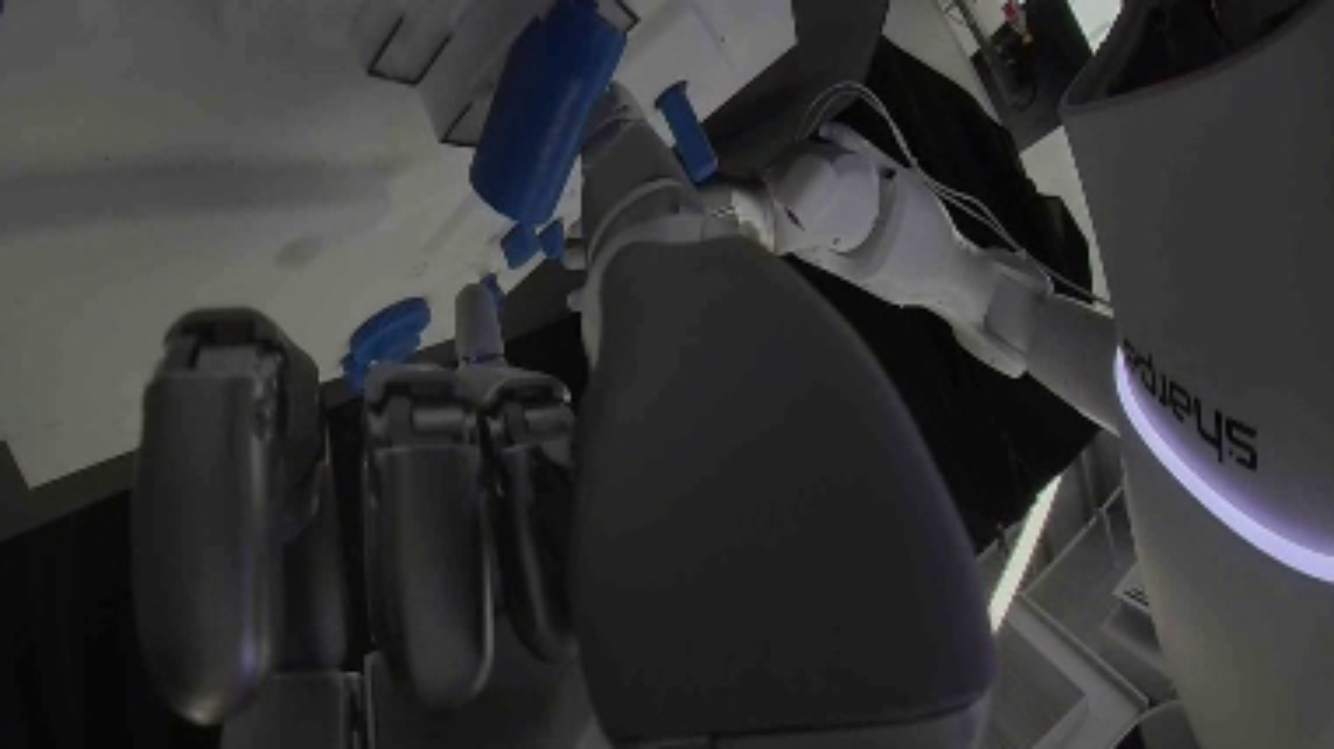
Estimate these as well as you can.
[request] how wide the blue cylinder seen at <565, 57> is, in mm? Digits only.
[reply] 27
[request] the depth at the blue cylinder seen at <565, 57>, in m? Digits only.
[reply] 0.127
